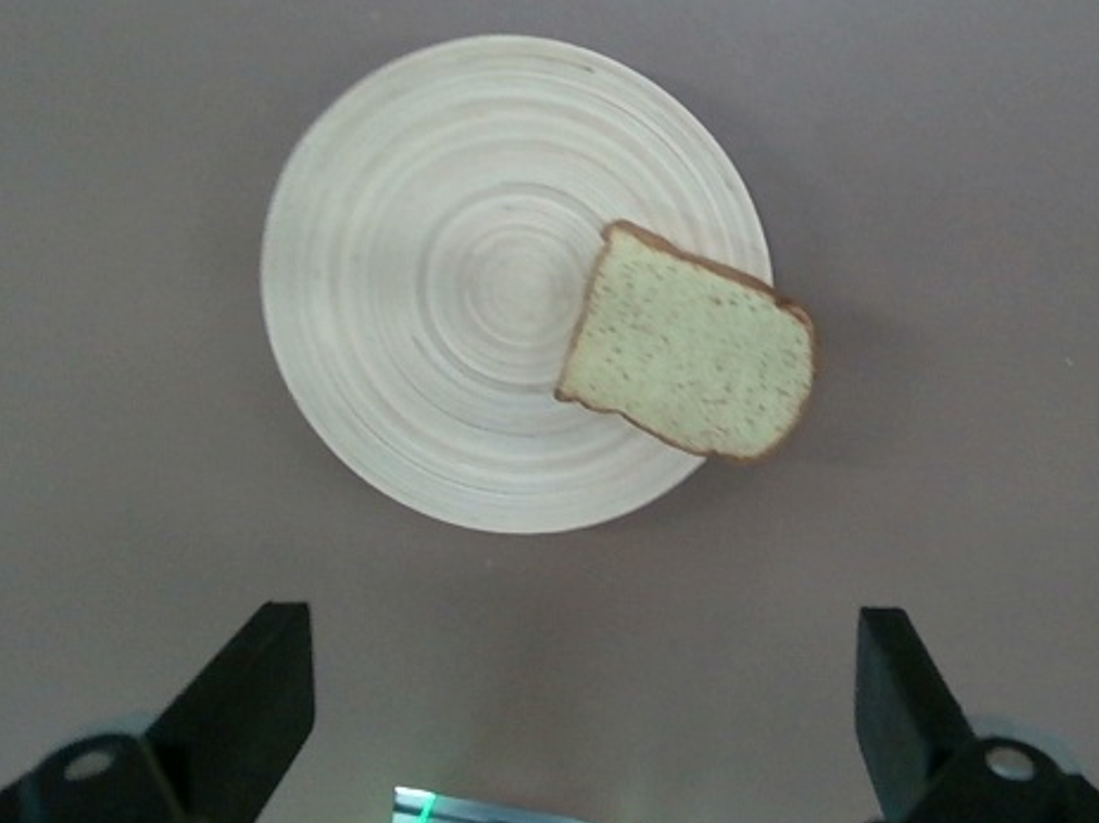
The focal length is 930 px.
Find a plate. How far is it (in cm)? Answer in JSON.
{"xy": [441, 205], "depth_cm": 55.0}
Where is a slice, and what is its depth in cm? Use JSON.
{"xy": [691, 348], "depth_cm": 52.9}
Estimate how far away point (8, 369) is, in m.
0.59
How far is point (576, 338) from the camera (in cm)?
55.1
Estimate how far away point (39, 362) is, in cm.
59.2
